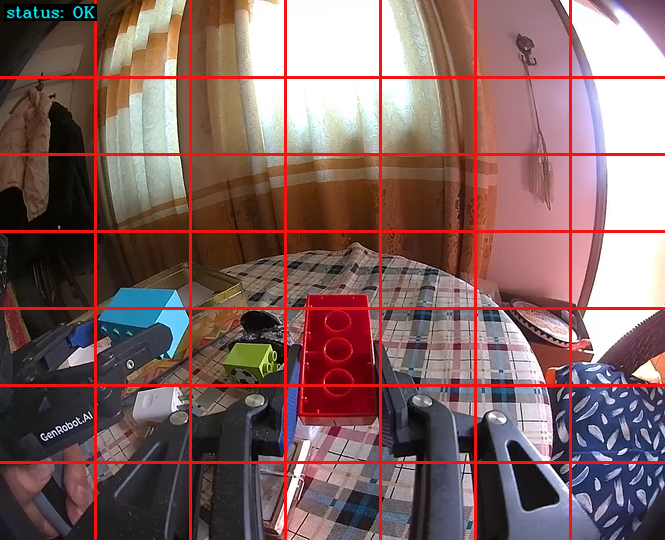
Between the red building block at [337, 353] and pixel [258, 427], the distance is 2.0 inches.
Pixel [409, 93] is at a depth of 20.8 inches.
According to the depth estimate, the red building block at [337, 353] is 4.4 inches from the camera.
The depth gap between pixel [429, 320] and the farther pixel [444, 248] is 13.5 inches.
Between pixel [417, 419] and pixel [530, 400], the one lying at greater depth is pixel [530, 400].
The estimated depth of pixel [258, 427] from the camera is 2.7 inches.
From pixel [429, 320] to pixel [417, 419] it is 8.2 inches.
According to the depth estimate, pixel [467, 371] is 7.3 inches from the camera.
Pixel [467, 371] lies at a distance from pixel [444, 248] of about 19.1 inches.
